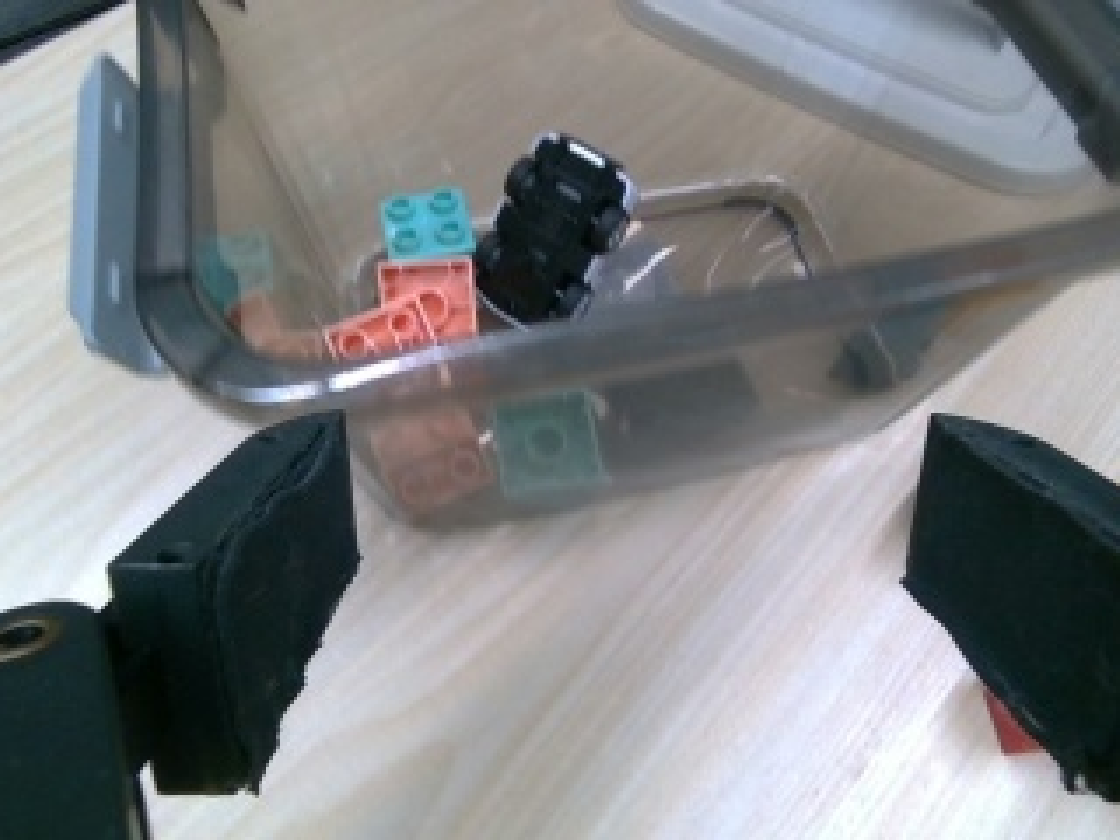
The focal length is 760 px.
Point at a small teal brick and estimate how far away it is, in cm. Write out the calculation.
Pixel: (425, 218)
Endpoints: (382, 232), (472, 217)
Span in the image = √((472 - 382)² + (232 - 217)²) = 91 px
True span ≈ 3.3 cm
Distance from the camera = focal length · true span / span in the image = 760 · 3.3 / 91 = 27.6 cm
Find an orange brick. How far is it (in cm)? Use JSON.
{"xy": [435, 281], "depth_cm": 26.2}
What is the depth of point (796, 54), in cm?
35.1
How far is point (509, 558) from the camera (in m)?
0.251
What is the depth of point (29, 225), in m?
0.307
